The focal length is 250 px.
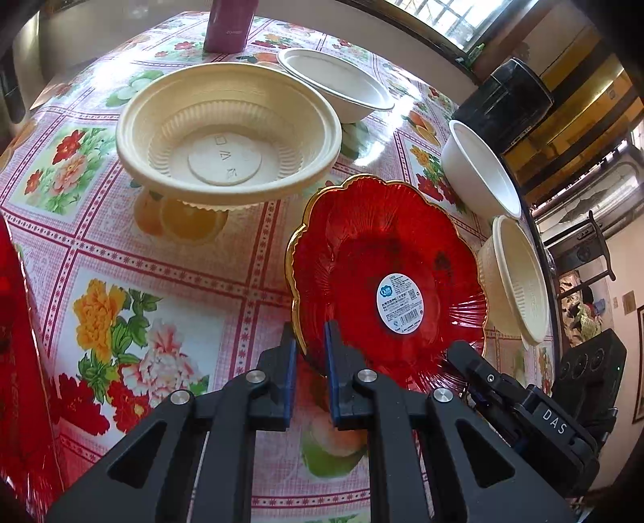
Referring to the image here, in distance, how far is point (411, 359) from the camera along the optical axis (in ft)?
0.486

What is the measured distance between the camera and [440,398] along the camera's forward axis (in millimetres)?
62

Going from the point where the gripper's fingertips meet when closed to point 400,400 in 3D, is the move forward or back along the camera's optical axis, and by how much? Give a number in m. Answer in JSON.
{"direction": "back", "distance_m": 0.067}

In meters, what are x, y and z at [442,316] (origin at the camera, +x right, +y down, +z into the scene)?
(0.103, 0.040, 0.168)

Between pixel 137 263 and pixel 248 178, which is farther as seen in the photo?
pixel 248 178

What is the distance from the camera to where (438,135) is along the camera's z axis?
1.090ft

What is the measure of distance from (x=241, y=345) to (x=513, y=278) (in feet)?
1.069

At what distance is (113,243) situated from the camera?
0.379 ft

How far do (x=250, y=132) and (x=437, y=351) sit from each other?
0.730 ft

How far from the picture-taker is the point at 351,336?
139 millimetres

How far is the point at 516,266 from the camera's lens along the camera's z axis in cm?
23.8

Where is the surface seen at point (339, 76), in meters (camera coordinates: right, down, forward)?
(0.037, -0.226, 0.234)

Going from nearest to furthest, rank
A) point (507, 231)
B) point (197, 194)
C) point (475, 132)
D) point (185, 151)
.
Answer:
point (197, 194) < point (185, 151) < point (507, 231) < point (475, 132)

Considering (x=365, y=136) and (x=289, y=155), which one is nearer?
(x=289, y=155)

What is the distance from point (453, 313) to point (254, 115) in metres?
0.226

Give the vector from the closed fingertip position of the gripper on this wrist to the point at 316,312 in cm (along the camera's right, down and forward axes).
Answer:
(0.4, -0.9, -0.1)

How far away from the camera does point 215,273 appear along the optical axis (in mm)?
133

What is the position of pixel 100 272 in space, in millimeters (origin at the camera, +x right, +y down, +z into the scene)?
(-121, 5, 107)

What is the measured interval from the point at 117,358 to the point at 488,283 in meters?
0.281

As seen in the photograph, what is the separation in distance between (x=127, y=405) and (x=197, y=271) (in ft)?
0.285

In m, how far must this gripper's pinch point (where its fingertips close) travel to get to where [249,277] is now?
0.044

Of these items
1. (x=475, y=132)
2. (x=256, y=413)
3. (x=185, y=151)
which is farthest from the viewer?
(x=475, y=132)

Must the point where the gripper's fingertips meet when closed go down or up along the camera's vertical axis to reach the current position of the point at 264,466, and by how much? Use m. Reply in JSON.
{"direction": "down", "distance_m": 0.072}

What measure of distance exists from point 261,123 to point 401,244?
150mm

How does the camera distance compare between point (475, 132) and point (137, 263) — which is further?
point (475, 132)

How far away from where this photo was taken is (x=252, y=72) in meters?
0.153

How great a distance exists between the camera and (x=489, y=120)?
1.129 feet
